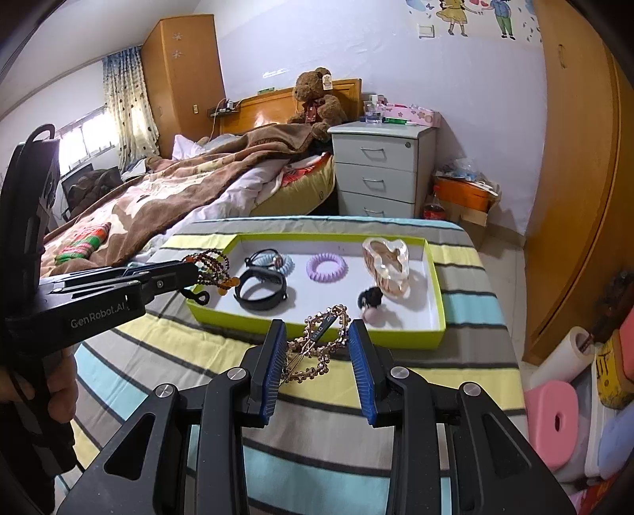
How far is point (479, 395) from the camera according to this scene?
0.058 metres

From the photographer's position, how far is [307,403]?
18.7 centimetres

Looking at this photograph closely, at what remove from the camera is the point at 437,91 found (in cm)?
91.6

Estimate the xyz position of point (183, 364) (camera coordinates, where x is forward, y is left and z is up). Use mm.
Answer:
(224, 145, -108)

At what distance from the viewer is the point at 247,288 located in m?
0.308

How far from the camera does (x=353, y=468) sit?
13.7 cm

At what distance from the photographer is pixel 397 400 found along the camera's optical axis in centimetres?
6.7

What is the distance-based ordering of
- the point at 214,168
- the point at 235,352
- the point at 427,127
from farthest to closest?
the point at 214,168
the point at 427,127
the point at 235,352

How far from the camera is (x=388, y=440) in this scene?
0.151m

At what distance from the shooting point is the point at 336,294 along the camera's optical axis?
283 millimetres

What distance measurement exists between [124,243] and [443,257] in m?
0.810

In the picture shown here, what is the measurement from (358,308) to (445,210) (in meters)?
1.000

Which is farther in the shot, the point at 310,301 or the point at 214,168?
the point at 214,168

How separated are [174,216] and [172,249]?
0.333 meters

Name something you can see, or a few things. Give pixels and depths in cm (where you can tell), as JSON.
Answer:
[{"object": "gold chain-link hair clip", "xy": [317, 345]}, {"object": "charm", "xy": [371, 299], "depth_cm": 24.1}, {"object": "nightstand", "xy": [380, 170], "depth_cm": 93.9}, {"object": "purple coil tie", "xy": [327, 267]}, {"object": "light blue coil tie", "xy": [287, 265]}, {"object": "black band", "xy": [260, 291]}]

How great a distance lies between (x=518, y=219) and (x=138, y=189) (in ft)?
7.307

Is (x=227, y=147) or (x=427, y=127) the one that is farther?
(x=227, y=147)

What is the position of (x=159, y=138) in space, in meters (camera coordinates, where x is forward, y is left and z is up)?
(1.984, 1.693, 1.383)
